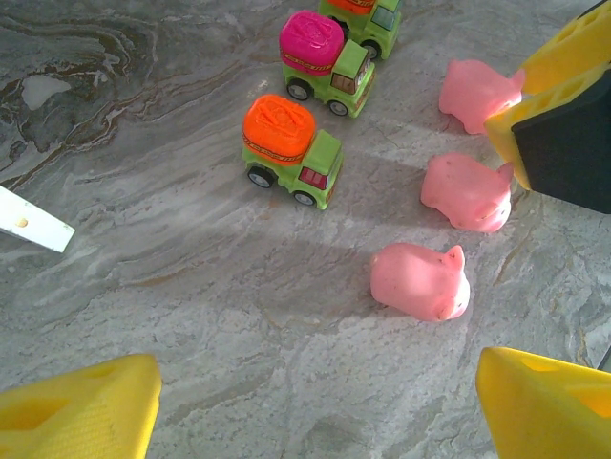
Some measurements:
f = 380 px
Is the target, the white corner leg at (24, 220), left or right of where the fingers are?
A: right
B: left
B: left

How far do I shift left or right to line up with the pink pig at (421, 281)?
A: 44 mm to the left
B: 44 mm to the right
B: 44 mm to the right

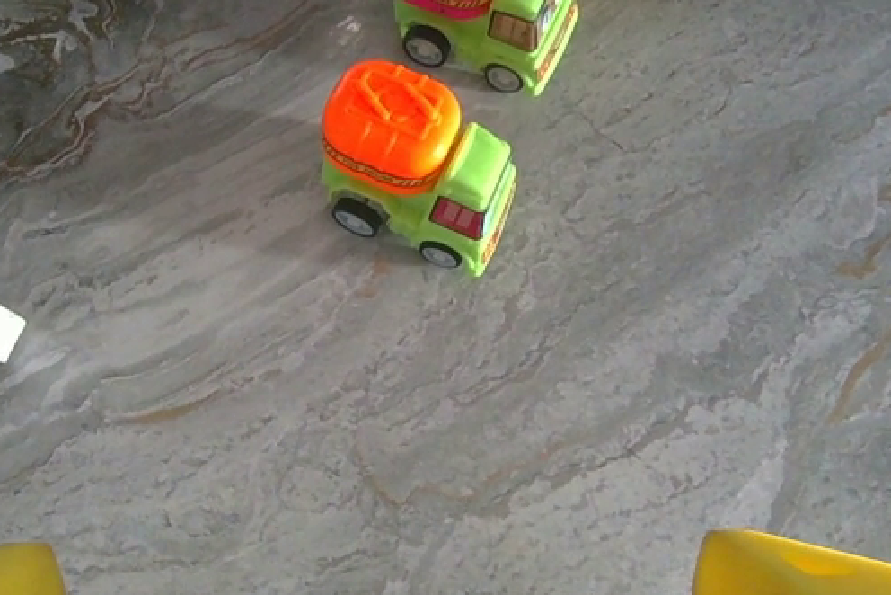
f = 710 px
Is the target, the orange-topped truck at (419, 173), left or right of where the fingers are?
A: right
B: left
A: right

